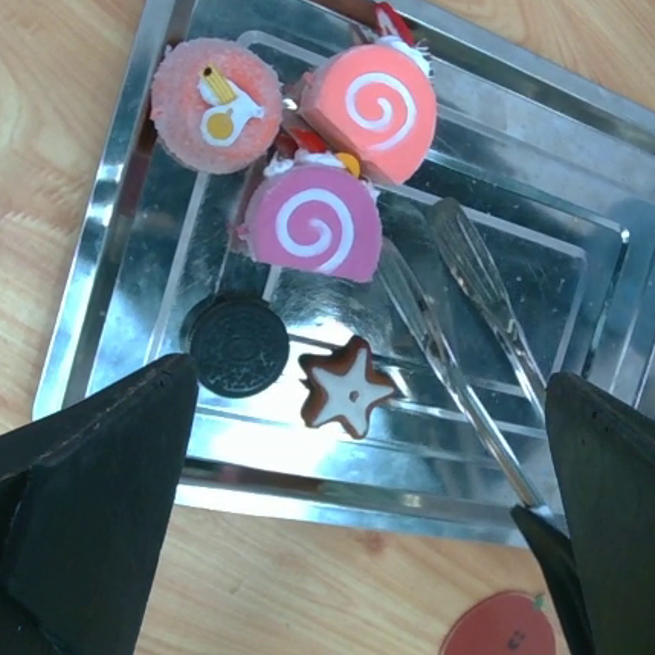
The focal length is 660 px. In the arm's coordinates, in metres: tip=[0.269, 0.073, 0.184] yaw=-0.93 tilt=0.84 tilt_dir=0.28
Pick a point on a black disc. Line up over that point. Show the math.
Black disc: pixel (238, 345)
Spot straight below the gripper: (244, 300)
Gap right in the picture ≈ -0.003 m
Gap up in the picture ≈ -0.020 m
Picture right, in the arm's axes = (cos(yaw), sin(yaw)) = (cos(-0.93), sin(-0.93)) = (0.598, -0.802)
Picture up, in the arm's axes = (-sin(yaw), cos(yaw)) = (0.802, 0.598)
Move = gap right * picture right + gap up * picture up = -0.003 * (0.598, -0.802) + (-0.020) * (0.802, 0.598) = (-0.018, -0.010) m
Target = tip + move = (0.269, 0.073) + (-0.018, -0.010) = (0.251, 0.063) m
Length of the move = sqrt((-0.018)^2 + (-0.010)^2) = 0.021 m
Lined up before moving (within 0.02 m)? 0.021 >= 0.02, so no
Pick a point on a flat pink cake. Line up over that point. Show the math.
Flat pink cake: pixel (209, 103)
Spot straight below the gripper: (244, 300)
Gap right in the picture ≈ -0.020 m
Gap up in the picture ≈ 0.080 m
Picture right, in the arm's axes = (cos(yaw), sin(yaw)) = (cos(-0.93), sin(-0.93)) = (0.598, -0.802)
Picture up, in the arm's axes = (-sin(yaw), cos(yaw)) = (0.802, 0.598)
Move = gap right * picture right + gap up * picture up = -0.020 * (0.598, -0.802) + 0.080 * (0.802, 0.598) = (0.052, 0.064) m
Target = tip + move = (0.269, 0.073) + (0.052, 0.064) = (0.321, 0.137) m
Length of the move = sqrt(0.052^2 + 0.064^2) = 0.082 m
Lined up before moving (within 0.02 m)? 0.082 >= 0.02, so no
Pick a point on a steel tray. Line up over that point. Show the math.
Steel tray: pixel (628, 251)
Spot straight below the gripper: (244, 300)
Gap right in the picture ≈ 0.227 m
Gap up in the picture ≈ 0.023 m
Picture right, in the arm's axes = (cos(yaw), sin(yaw)) = (cos(-0.93), sin(-0.93)) = (0.598, -0.802)
Picture up, in the arm's axes = (-sin(yaw), cos(yaw)) = (0.802, 0.598)
Move = gap right * picture right + gap up * picture up = 0.227 * (0.598, -0.802) + 0.023 * (0.802, 0.598) = (0.154, -0.168) m
Target = tip + move = (0.269, 0.073) + (0.154, -0.168) = (0.423, -0.095) m
Length of the move = sqrt(0.154^2 + (-0.168)^2) = 0.228 m
Lined up before moving (within 0.02 m)? 0.228 >= 0.02, so no
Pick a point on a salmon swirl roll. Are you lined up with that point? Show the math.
Salmon swirl roll: pixel (373, 107)
Spot straight below the gripper: (244, 300)
Gap right in the picture ≈ 0.050 m
Gap up in the picture ≈ 0.085 m
Picture right, in the arm's axes = (cos(yaw), sin(yaw)) = (cos(-0.93), sin(-0.93)) = (0.598, -0.802)
Picture up, in the arm's axes = (-sin(yaw), cos(yaw)) = (0.802, 0.598)
Move = gap right * picture right + gap up * picture up = 0.050 * (0.598, -0.802) + 0.085 * (0.802, 0.598) = (0.098, 0.011) m
Target = tip + move = (0.269, 0.073) + (0.098, 0.011) = (0.367, 0.084) m
Length of the move = sqrt(0.098^2 + 0.011^2) = 0.099 m
Lined up (within 0.02 m)? 0.099 >= 0.02, so no
